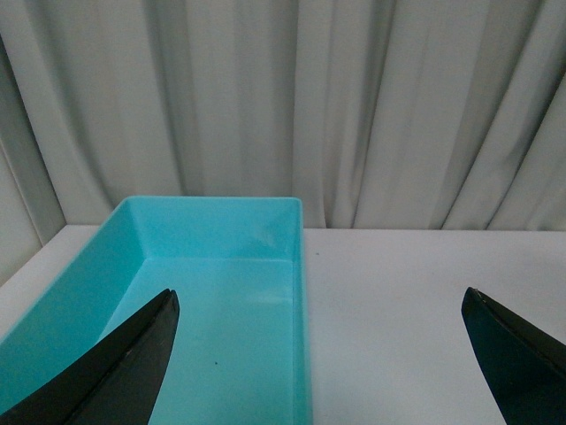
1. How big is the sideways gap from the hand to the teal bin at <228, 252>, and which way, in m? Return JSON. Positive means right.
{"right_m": -0.088}
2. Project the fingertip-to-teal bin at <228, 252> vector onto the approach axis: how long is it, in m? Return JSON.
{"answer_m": 0.351}
